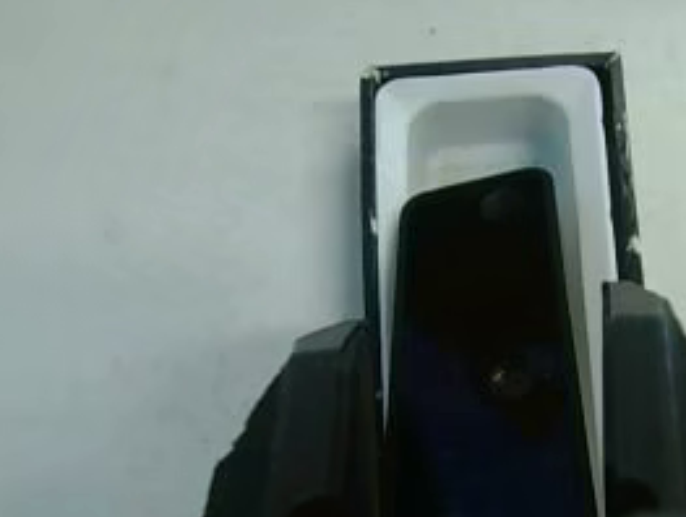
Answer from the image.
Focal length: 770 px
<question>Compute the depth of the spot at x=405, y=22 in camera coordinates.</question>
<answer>Approximately 18.2 centimetres.</answer>
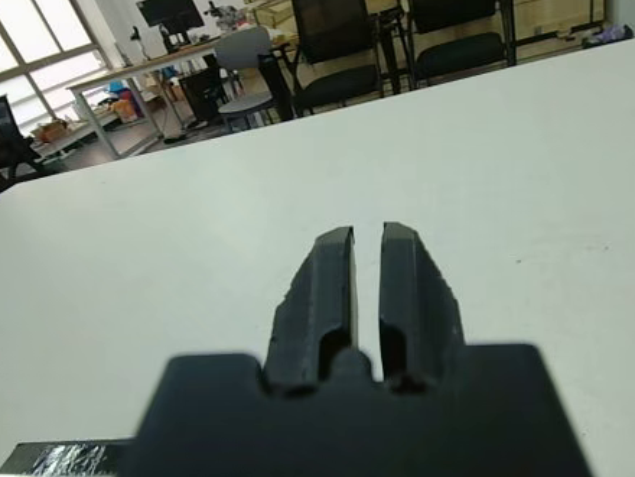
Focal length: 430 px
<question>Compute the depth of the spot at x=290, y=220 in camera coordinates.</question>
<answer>Approximately 37.2 centimetres.</answer>
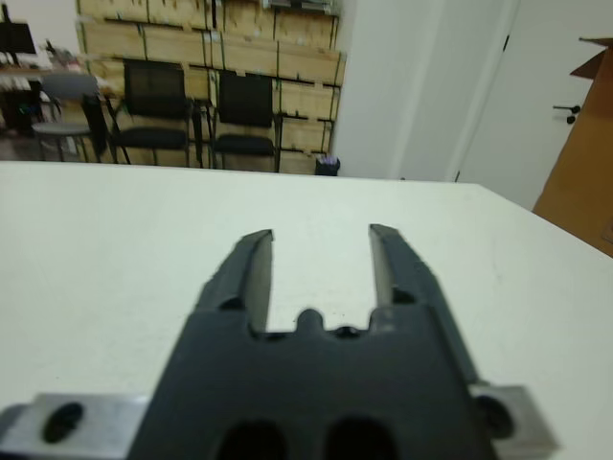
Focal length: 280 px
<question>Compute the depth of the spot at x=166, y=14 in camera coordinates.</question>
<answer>Approximately 218.0 centimetres.</answer>
